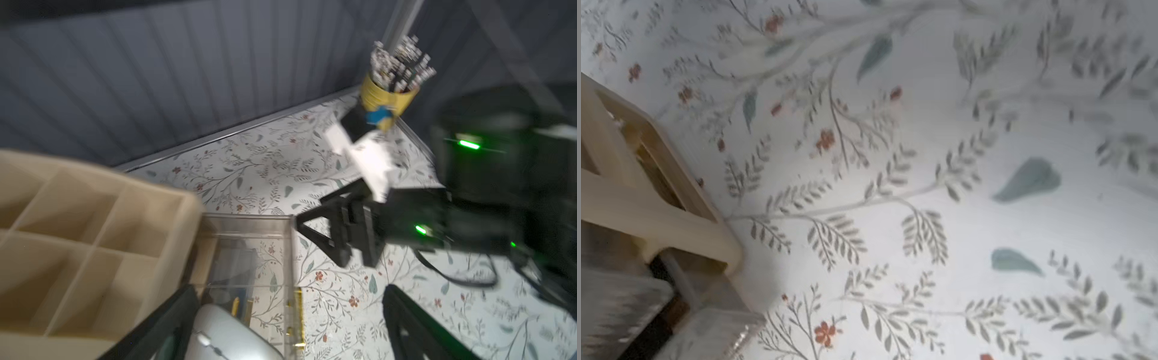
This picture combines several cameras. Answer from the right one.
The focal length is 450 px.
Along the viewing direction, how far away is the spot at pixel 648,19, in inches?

15.6 inches.

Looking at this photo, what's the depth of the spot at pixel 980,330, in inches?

9.5 inches.

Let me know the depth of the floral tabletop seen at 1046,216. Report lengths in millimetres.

251 millimetres.

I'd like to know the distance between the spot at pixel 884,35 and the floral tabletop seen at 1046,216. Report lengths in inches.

5.7 inches.

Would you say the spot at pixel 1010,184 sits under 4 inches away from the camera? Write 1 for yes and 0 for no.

0

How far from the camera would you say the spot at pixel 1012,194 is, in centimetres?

25.8 centimetres.

